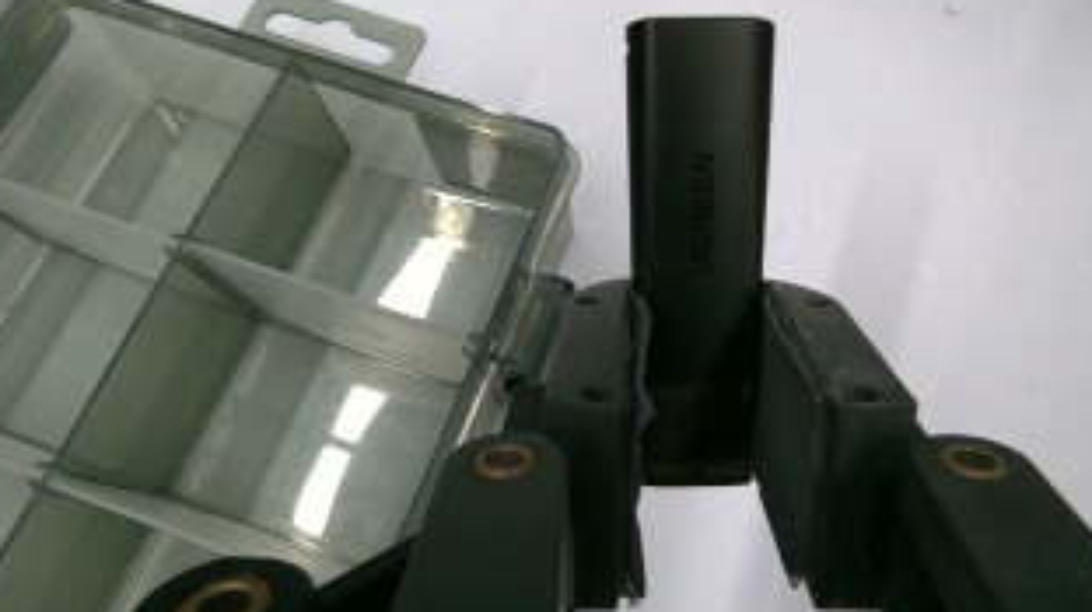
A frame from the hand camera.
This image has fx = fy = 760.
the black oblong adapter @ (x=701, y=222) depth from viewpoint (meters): 0.09
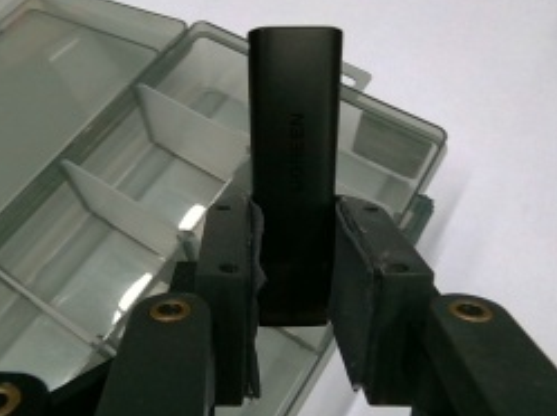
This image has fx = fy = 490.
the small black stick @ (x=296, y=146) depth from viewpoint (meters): 0.10
